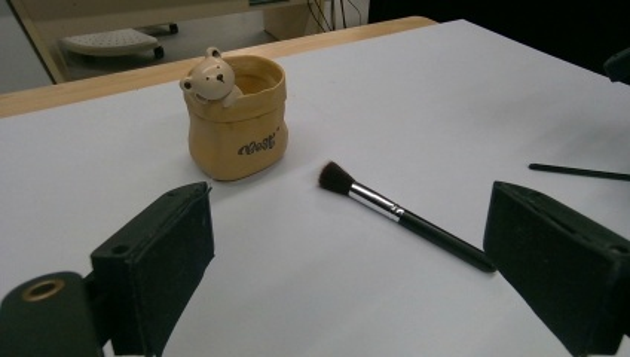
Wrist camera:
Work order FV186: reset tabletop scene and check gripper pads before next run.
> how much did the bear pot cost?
The photo doesn't show what it cost, so I can't tell.
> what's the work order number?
It's FV186
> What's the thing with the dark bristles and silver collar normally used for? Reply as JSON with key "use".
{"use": "applying makeup"}
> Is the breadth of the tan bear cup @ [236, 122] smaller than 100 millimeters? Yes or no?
Yes
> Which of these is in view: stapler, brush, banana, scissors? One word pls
Brush
